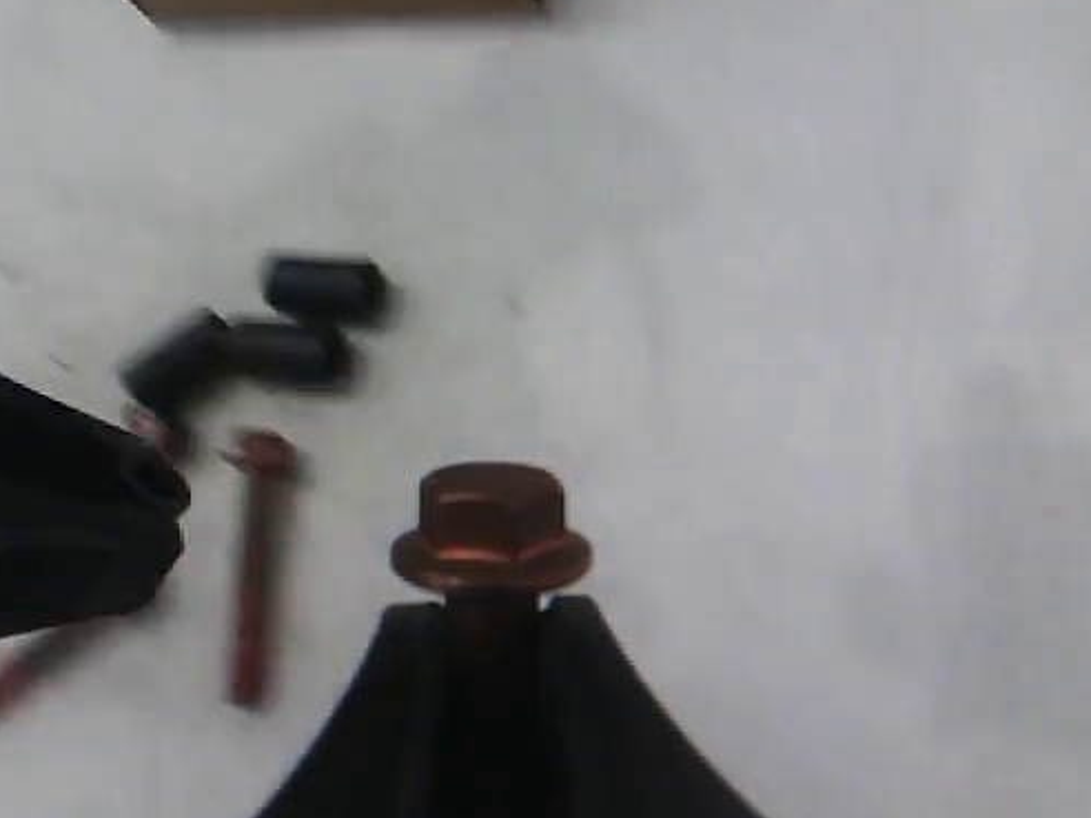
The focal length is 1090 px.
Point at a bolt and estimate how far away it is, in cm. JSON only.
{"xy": [260, 455], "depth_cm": 31.7}
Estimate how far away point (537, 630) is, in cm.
10.7
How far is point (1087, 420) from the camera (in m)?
0.26
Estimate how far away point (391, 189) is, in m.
0.34
